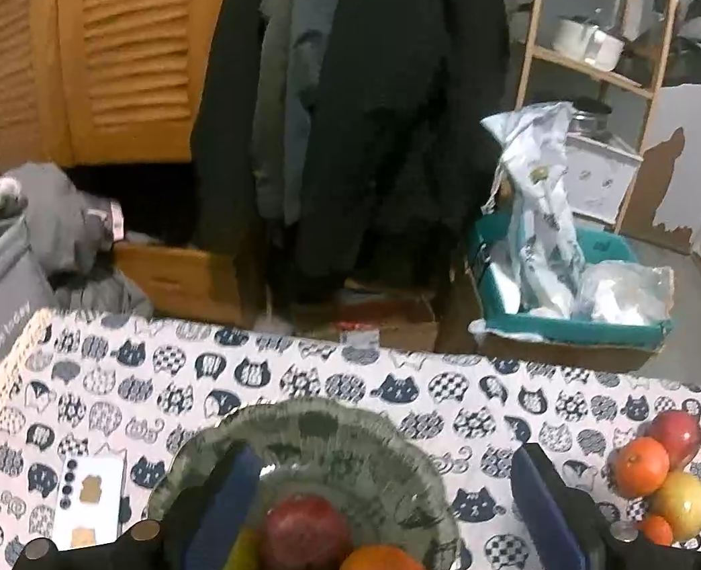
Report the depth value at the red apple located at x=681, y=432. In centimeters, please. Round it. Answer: 31 cm
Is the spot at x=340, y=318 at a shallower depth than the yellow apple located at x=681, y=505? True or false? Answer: False
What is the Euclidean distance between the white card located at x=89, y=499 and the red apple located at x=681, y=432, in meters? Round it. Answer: 0.61 m
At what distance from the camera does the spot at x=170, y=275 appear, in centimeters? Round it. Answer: 88 cm
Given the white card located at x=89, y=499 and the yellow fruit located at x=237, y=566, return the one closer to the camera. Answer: The yellow fruit
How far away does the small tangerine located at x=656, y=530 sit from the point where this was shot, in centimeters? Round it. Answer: 26 cm
